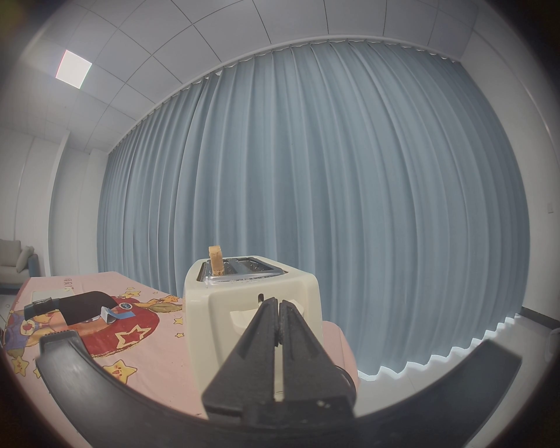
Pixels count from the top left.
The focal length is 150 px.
### The point at 158,123 — depth? Reply in plain English.
It's roughly 54.3 inches from the lens.

### Judging by depth only, is the bread nearer to the viewer than the point at 405,260?
yes

### How far from the camera would you say the point at 295,291 is? Reply in plain English.
Maybe 4.9 inches.

